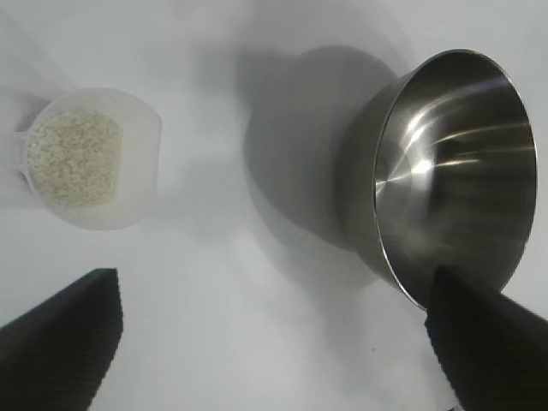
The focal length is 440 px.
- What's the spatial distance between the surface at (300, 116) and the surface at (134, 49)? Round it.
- About 14 centimeters.
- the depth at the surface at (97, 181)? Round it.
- About 28 centimeters.
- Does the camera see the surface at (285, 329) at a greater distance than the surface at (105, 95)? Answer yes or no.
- Yes.
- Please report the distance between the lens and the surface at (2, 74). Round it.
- About 26 centimeters.
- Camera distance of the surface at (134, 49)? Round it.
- About 30 centimeters.
